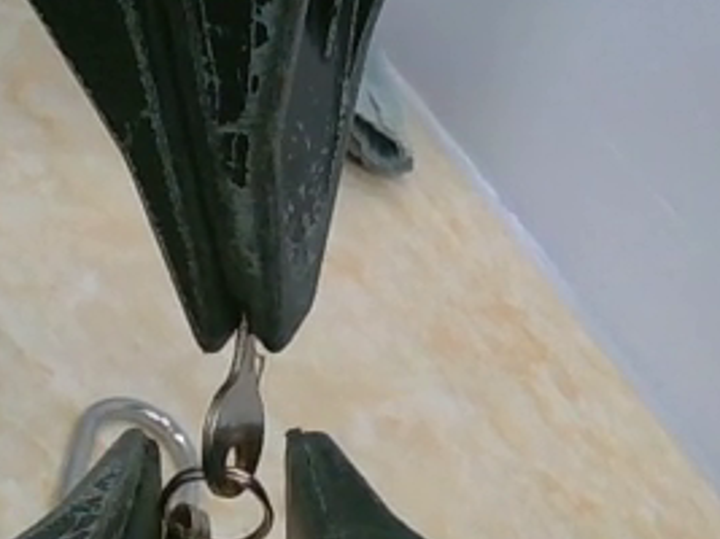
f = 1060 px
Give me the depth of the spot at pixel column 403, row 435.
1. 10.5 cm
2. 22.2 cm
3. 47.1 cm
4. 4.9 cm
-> 3. 47.1 cm
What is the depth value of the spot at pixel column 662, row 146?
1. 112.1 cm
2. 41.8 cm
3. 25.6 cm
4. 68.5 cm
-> 4. 68.5 cm
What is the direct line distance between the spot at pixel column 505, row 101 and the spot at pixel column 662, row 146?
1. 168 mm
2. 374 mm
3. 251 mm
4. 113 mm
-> 4. 113 mm
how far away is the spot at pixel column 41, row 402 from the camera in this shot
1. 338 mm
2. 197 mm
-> 1. 338 mm
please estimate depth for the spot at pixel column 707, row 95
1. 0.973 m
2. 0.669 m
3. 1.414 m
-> 2. 0.669 m
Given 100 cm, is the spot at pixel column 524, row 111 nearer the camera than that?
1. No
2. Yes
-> 2. Yes
